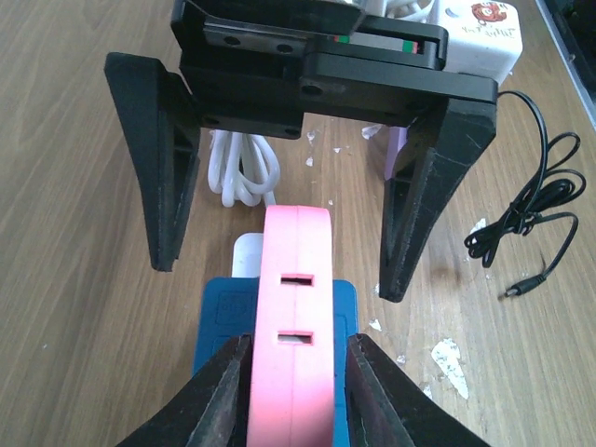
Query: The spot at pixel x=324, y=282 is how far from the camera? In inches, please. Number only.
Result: 3.1
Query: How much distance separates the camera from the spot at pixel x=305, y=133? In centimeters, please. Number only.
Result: 29.6
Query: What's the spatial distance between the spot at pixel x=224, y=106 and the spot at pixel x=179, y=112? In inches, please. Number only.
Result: 1.2
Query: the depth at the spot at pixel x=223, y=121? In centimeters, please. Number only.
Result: 17.5
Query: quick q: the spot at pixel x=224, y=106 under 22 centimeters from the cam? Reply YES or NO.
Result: YES
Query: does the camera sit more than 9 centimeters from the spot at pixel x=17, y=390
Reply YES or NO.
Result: YES
